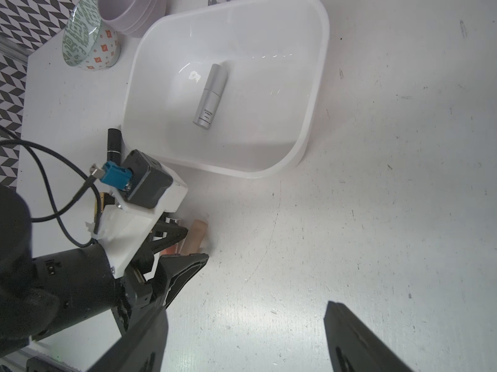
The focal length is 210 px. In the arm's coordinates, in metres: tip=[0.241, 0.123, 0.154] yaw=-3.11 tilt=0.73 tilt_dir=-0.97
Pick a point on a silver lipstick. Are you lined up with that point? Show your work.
Silver lipstick: pixel (211, 95)
Going straight down, the gripper lands at: (296, 262)
Error right in the picture ~ -0.097 m
Error up in the picture ~ 0.194 m
Picture right, in the arm's axes = (cos(yaw), sin(yaw)) = (cos(-3.11), sin(-3.11)) = (-1.000, -0.032)
Picture up, in the arm's axes = (-sin(yaw), cos(yaw)) = (0.032, -1.000)
Move = error right * picture right + error up * picture up = -0.097 * (-1.000, -0.032) + 0.194 * (0.032, -1.000) = (0.103, -0.191) m
Target = tip + move = (0.241, 0.123) + (0.103, -0.191) = (0.344, -0.068) m
Distance to move = sqrt(0.103**2 + (-0.191)**2) = 0.217 m
Lined up (within 0.02 m)? 0.217 >= 0.02, so no
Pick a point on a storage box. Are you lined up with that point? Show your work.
Storage box: pixel (242, 174)
Going straight down, the gripper lands at: (296, 262)
Error right in the picture ~ -0.034 m
Error up in the picture ~ 0.080 m
Picture right, in the arm's axes = (cos(yaw), sin(yaw)) = (cos(-3.11), sin(-3.11)) = (-1.000, -0.032)
Picture up, in the arm's axes = (-sin(yaw), cos(yaw)) = (0.032, -1.000)
Move = error right * picture right + error up * picture up = -0.034 * (-1.000, -0.032) + 0.080 * (0.032, -1.000) = (0.037, -0.079) m
Target = tip + move = (0.241, 0.123) + (0.037, -0.079) = (0.278, 0.044) m
Distance to move = sqrt(0.037**2 + (-0.079)**2) = 0.087 m
Lined up (within 0.02 m)? 0.087 >= 0.02, so no
